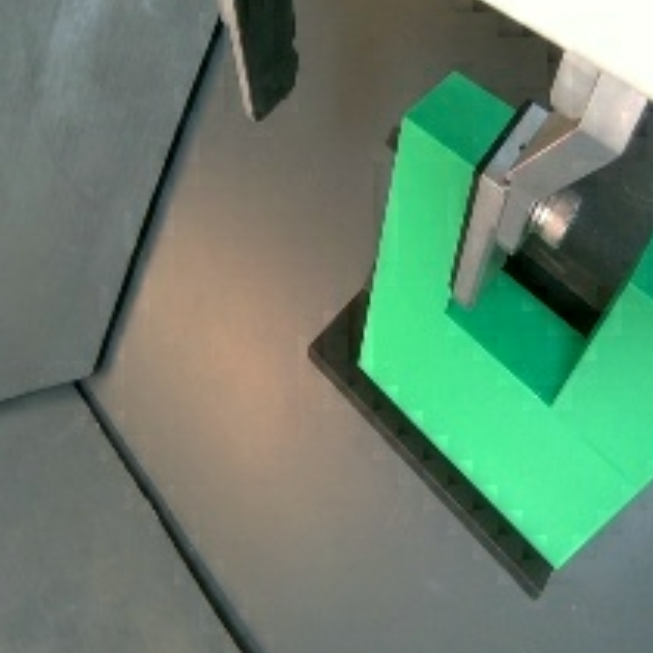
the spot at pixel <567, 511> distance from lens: 6.8 in
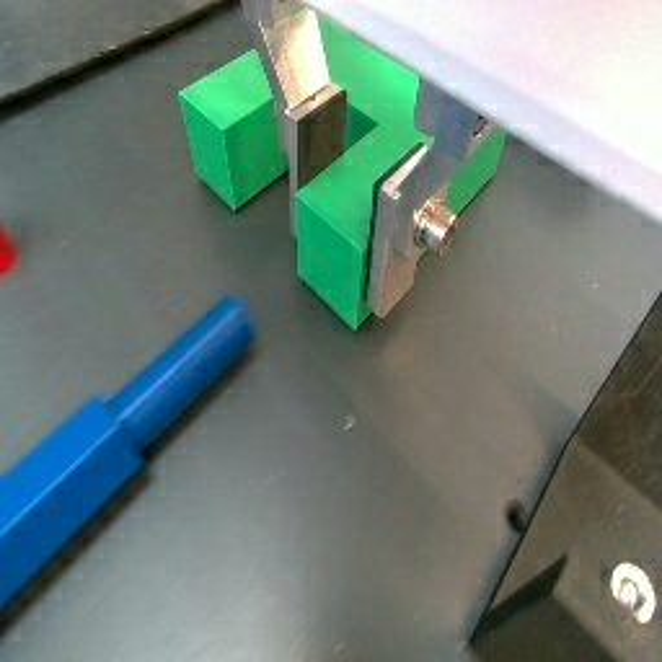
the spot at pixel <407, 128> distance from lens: 6.8 in
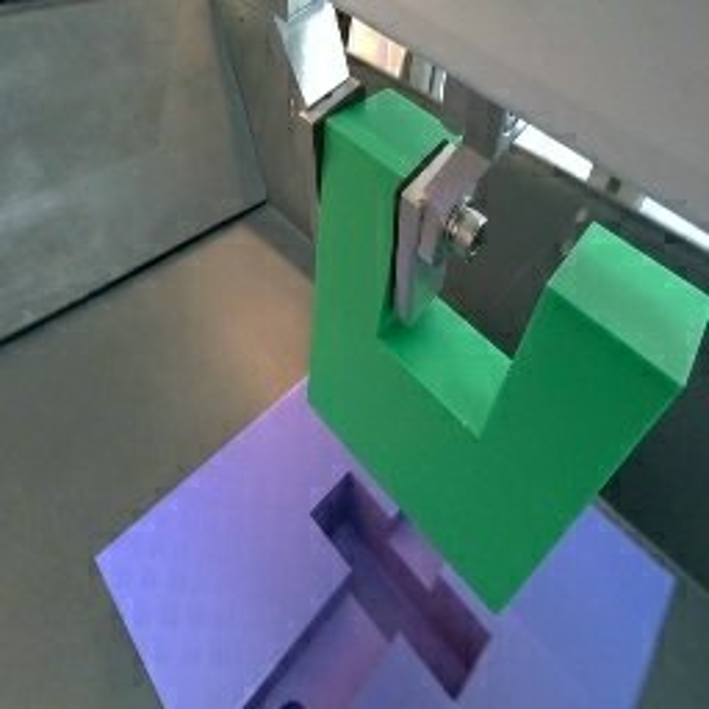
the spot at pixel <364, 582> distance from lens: 10.7 in
